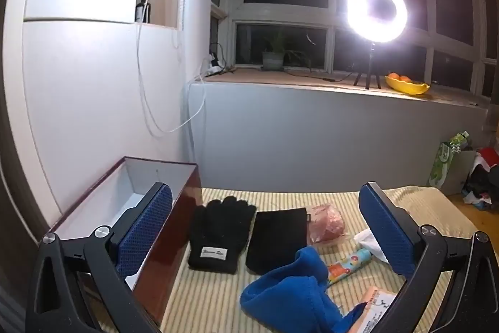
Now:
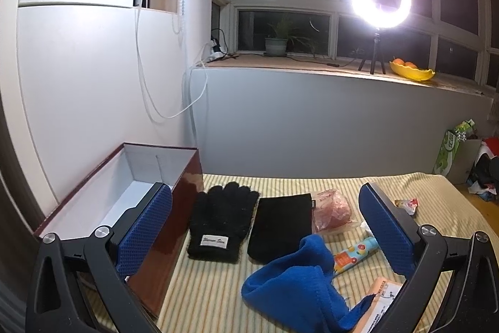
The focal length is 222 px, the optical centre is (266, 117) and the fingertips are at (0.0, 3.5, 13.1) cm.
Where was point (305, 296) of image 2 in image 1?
[300, 304]
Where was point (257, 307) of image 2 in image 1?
[254, 314]
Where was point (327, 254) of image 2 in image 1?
[321, 265]
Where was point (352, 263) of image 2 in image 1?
[346, 274]
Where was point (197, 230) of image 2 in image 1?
[197, 242]
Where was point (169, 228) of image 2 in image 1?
[170, 240]
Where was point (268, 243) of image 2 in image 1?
[265, 255]
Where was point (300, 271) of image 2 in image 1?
[296, 281]
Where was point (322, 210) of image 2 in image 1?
[316, 223]
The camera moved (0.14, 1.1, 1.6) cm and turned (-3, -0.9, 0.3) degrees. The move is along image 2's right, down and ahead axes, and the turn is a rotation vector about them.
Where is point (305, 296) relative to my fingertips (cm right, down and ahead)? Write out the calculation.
Same point in image 1: (300, 304)
Lens distortion: too large to triangulate
Estimated depth: about 16.8 cm
Right of the camera: about 3.9 cm
Down from the camera: about 18.1 cm
Offset = (right, down, depth) - fingertips = (3.9, 18.1, 16.8) - (0.0, 3.5, 13.1) = (3.9, 14.6, 3.7) cm
Would closing now pinch that exact spot? no
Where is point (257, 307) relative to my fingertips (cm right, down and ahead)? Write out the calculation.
Same point in image 1: (254, 314)
Lens distortion: too large to triangulate
Estimated depth: about 19.2 cm
Right of the camera: about -1.1 cm
Down from the camera: about 22.5 cm
Offset = (right, down, depth) - fingertips = (-1.1, 22.5, 19.2) - (0.0, 3.5, 13.1) = (-1.1, 19.0, 6.1) cm
Would closing now pinch that exact spot? no
